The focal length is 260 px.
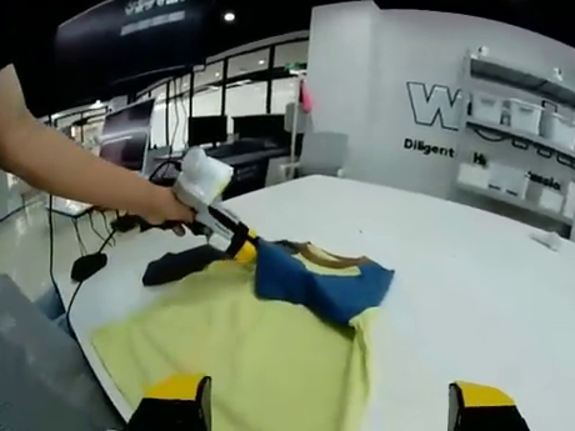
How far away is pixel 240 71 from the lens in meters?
4.018

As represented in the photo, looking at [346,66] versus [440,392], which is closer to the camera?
[440,392]

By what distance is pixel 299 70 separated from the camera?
11.188ft

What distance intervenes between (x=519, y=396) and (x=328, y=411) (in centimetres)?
23.3

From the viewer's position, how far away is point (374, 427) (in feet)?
0.562

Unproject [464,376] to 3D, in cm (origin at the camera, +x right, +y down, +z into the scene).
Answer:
(20.0, 17.8, 20.8)

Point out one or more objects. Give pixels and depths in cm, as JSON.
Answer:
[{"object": "garment", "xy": [245, 349], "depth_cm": 27.6}, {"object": "blue sleeve", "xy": [320, 285], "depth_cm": 34.9}]

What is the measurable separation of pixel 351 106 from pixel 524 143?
1814mm

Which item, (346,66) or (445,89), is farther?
(346,66)

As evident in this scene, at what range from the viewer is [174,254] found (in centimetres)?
49.1

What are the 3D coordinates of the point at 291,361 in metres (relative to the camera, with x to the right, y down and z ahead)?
(0.002, 0.160, 0.259)

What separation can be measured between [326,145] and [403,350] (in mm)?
2480

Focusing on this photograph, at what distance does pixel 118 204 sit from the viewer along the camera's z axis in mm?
330

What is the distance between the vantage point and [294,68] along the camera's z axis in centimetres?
343.6

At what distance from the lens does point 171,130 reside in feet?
17.677

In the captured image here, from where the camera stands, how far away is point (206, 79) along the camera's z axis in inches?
177.07

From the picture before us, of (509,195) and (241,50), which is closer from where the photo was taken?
(509,195)

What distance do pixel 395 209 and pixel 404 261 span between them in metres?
0.379
